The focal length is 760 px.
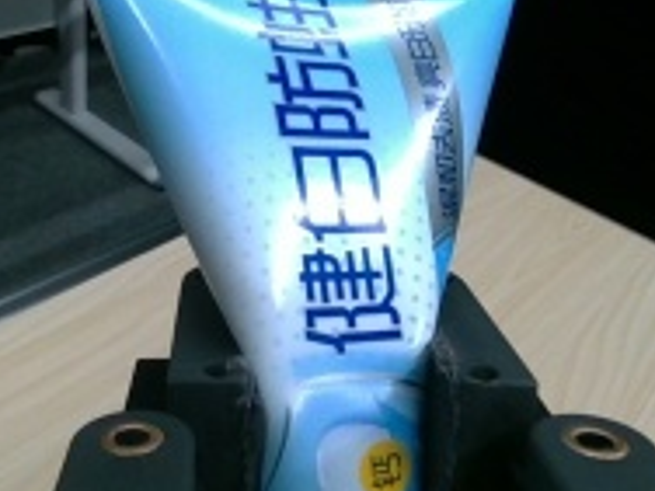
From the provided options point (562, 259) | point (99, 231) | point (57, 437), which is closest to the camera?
point (57, 437)

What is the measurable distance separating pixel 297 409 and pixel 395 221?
24 mm

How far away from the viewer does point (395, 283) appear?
0.281 feet

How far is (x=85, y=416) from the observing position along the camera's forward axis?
1.193 ft

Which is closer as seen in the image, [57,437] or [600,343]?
[57,437]

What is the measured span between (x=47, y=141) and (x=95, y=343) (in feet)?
5.04

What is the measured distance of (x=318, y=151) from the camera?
8.6 centimetres

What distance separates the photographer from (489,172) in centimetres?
64.2

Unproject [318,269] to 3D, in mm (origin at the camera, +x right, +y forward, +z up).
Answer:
(-1, 84, -3)

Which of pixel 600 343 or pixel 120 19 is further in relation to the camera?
pixel 600 343

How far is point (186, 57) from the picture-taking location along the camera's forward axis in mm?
84

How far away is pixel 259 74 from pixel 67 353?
0.34 metres

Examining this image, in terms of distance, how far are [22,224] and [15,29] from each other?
49.2cm

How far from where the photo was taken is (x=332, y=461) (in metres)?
0.08

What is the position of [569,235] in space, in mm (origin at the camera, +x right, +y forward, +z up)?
(179, 586, 7)

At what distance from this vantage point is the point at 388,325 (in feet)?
0.28

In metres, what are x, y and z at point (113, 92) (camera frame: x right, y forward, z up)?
(-0.587, 2.031, 0.419)

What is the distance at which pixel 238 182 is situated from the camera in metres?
0.08

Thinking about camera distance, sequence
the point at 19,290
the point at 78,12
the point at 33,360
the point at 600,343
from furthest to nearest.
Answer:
the point at 78,12, the point at 19,290, the point at 600,343, the point at 33,360

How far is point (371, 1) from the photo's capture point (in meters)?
0.09

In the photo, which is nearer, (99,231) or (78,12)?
(99,231)

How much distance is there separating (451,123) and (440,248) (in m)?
0.01
